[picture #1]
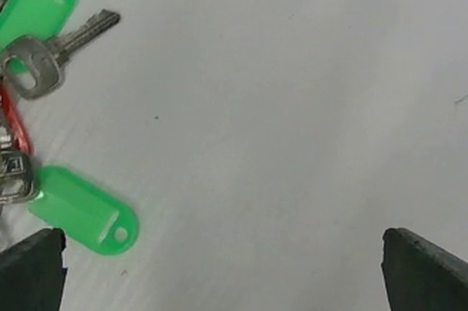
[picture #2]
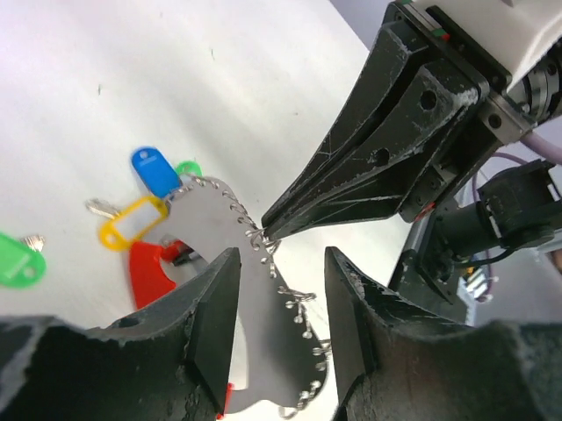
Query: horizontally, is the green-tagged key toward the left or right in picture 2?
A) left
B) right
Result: A
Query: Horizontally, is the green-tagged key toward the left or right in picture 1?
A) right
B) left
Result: B
